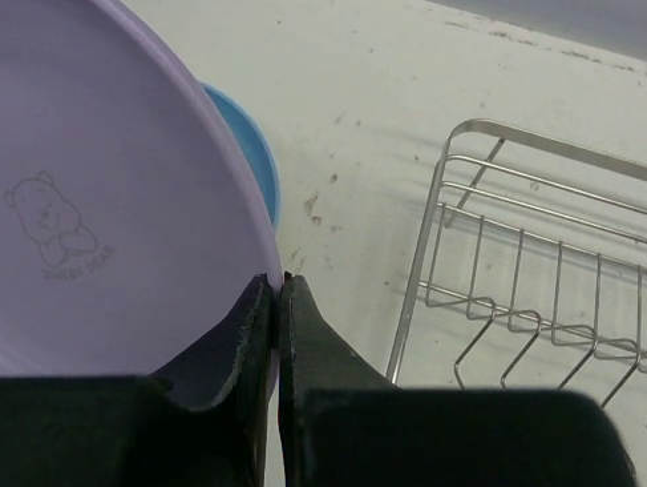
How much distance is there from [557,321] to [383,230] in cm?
14.2

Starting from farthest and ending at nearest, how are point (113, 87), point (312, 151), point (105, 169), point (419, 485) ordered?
point (312, 151) → point (105, 169) → point (113, 87) → point (419, 485)

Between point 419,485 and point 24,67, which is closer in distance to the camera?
point 419,485

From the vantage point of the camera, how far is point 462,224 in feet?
1.324

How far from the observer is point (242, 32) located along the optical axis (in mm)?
442

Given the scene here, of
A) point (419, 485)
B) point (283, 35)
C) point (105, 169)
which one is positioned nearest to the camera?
point (419, 485)

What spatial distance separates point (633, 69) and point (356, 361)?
50.7cm

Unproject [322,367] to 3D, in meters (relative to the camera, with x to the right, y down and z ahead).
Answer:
(0.000, 0.020, 0.086)

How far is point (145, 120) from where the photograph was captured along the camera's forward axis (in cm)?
14.7

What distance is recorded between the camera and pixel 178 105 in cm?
13.5

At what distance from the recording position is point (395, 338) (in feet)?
1.213

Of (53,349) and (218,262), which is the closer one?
(218,262)

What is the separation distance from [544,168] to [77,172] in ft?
1.210

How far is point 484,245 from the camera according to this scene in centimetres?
39.9

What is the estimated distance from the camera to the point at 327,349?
0.095 metres

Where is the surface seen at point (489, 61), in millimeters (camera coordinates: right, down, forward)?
(148, -162, 460)

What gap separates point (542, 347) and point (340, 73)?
0.269 meters

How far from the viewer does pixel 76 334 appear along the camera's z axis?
8.08 inches

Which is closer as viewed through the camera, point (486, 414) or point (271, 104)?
point (486, 414)

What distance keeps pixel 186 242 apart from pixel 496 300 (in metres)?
0.283

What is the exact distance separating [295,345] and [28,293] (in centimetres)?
16.1

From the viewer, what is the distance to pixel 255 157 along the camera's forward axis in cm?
34.9

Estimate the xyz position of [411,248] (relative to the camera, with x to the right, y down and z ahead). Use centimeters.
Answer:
(6.6, 0.3, 39.4)
